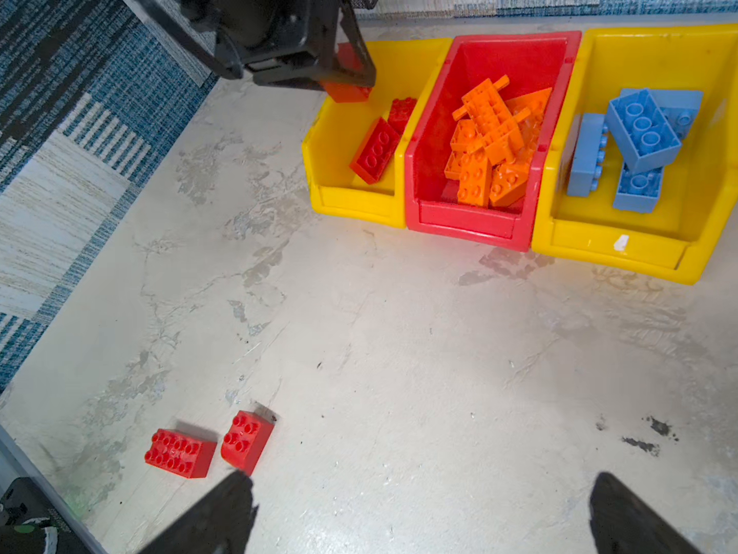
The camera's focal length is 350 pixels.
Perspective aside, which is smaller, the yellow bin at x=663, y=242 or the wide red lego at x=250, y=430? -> wide red lego
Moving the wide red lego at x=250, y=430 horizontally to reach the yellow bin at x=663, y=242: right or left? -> right
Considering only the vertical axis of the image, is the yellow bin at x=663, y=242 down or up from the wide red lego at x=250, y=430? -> up
